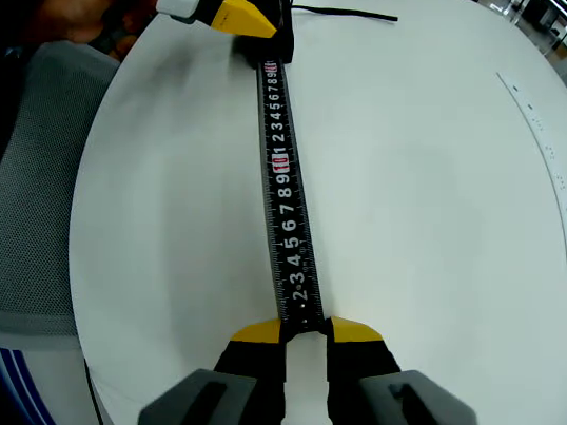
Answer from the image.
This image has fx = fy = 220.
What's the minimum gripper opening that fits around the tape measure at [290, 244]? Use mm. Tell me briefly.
The physical width of the tape measure at [290, 244] comes out to 23 mm.
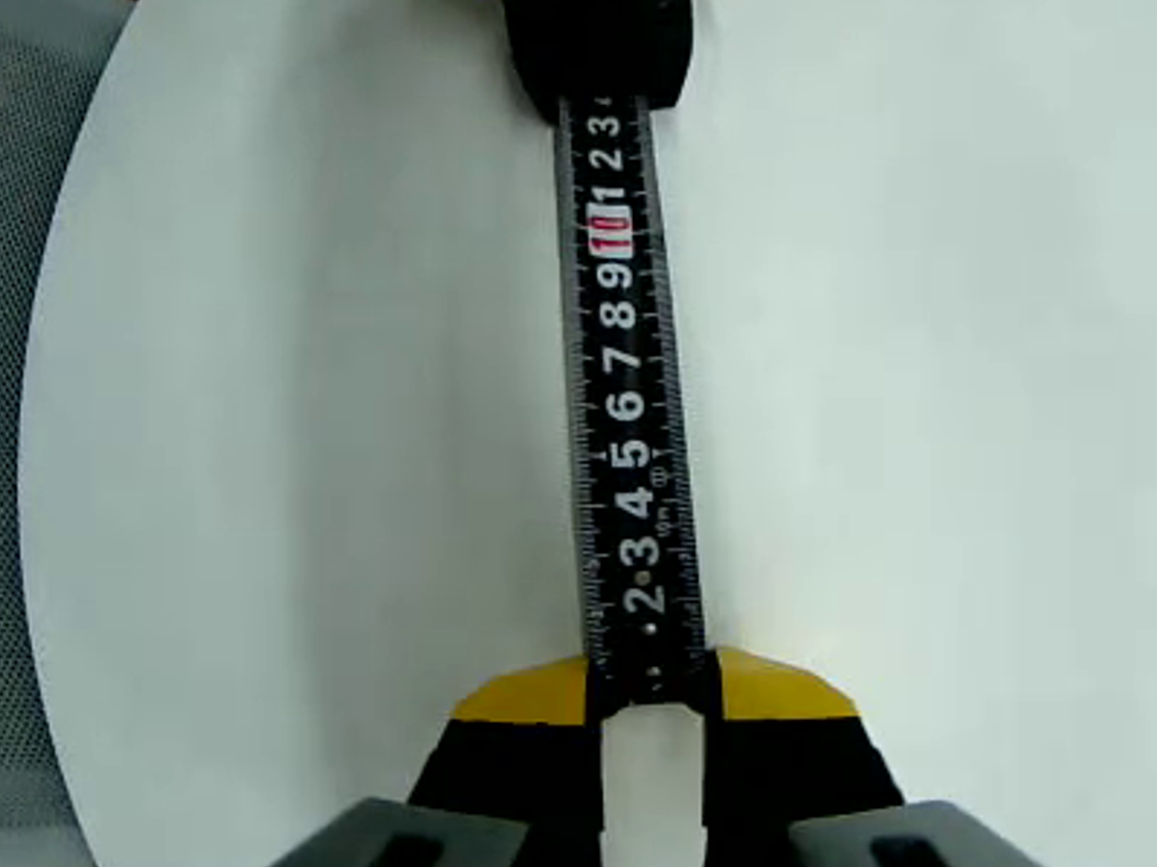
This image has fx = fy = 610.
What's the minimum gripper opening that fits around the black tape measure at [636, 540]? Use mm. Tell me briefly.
The physical width of the black tape measure at [636, 540] comes out to 23 mm.
